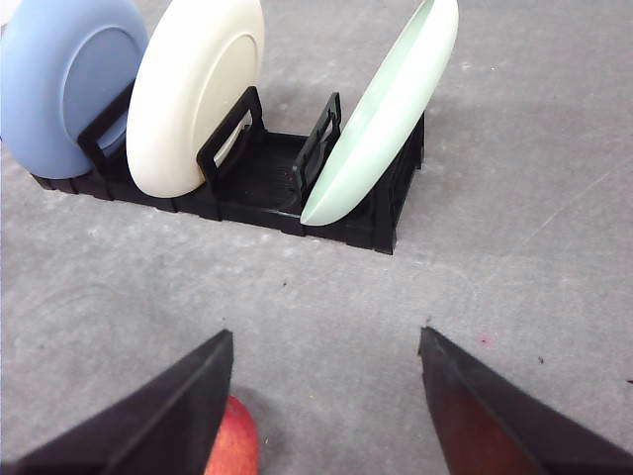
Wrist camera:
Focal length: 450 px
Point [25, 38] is 6.7 inches above the table.
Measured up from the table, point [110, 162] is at 1.3 inches.
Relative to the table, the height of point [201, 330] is 0.0 inches.
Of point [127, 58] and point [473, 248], point [473, 248] is lower.
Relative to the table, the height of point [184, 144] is 3.8 inches.
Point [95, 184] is 0.7 inches above the table.
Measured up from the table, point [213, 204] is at 0.8 inches.
